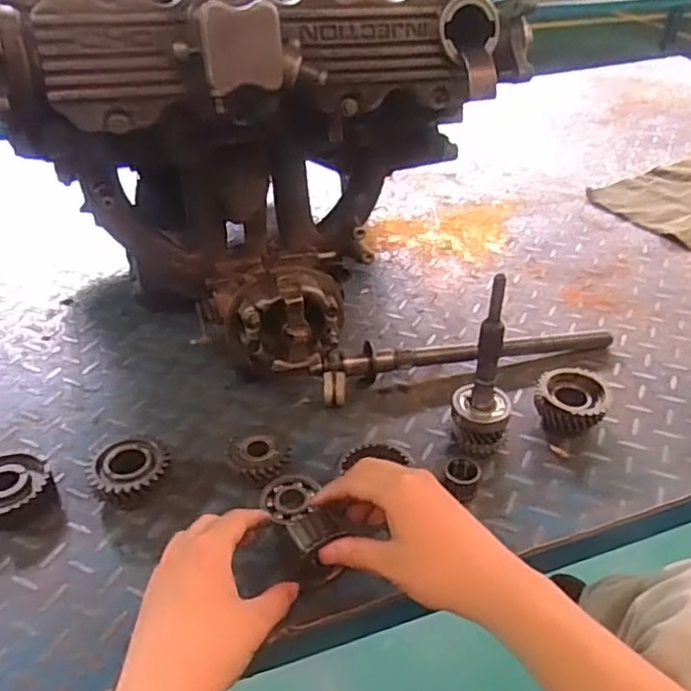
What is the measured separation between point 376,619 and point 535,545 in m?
0.14

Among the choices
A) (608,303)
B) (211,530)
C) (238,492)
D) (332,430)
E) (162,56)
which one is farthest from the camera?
(608,303)

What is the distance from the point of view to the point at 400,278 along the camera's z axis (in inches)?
33.04

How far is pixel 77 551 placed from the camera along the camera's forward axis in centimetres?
51.2

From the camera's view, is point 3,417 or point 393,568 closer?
point 393,568

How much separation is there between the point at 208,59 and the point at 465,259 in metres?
0.49

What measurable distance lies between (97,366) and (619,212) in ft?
2.46

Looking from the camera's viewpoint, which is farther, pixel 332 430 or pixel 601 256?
pixel 601 256

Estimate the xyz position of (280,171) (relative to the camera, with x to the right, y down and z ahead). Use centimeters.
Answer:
(-6.7, -18.1, 67.3)

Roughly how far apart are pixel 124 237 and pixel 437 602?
17.94 inches

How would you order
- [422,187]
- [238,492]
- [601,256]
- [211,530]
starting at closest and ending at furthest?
[211,530], [238,492], [601,256], [422,187]

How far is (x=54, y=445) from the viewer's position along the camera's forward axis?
607 mm

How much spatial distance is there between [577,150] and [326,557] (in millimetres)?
937

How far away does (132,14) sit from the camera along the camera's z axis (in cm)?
46.2

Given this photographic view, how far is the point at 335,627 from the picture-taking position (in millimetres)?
465

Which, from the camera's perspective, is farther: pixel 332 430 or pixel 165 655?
pixel 332 430

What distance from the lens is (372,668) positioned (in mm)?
1081

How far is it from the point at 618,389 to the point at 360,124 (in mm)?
375

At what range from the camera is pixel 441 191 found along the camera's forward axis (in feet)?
3.37

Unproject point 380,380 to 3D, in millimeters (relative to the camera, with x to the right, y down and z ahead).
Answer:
(37, 37, 695)

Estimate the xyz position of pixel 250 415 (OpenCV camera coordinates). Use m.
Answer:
(-0.095, 0.070, 0.648)

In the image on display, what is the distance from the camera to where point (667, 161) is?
1100 mm

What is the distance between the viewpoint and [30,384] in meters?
0.68
